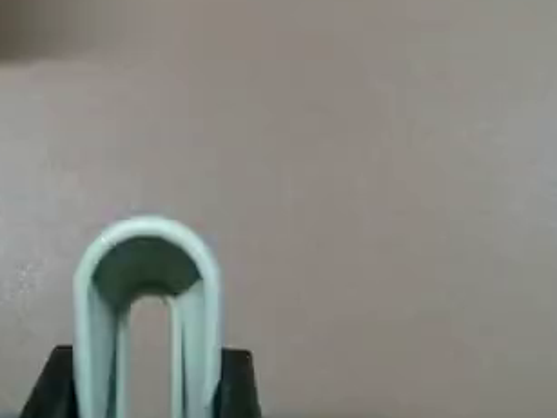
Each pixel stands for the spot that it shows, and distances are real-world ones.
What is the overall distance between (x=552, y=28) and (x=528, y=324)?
5.13 inches

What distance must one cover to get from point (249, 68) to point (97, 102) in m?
0.06

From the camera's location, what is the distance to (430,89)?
11.65 inches

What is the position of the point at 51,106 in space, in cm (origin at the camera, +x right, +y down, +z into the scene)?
(-9.1, -4.1, 27.2)

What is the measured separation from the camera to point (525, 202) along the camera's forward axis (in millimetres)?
284

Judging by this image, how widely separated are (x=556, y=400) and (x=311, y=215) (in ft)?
0.34

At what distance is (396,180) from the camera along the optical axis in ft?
0.92

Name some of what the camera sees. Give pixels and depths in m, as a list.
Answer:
- cream-white dustpan (144, 322): 0.249 m

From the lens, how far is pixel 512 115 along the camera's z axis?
0.30 meters

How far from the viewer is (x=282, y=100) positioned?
0.936ft

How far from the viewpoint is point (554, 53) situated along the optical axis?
0.31m

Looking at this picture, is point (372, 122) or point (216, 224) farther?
point (372, 122)

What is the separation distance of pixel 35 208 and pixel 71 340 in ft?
0.17

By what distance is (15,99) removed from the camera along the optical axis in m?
0.27

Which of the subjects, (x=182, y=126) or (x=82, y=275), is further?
(x=182, y=126)

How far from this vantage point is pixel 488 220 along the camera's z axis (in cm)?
28.0

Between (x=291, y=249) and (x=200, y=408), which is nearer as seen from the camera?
(x=200, y=408)

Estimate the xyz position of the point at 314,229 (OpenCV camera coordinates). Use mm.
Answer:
(13, 8, 269)
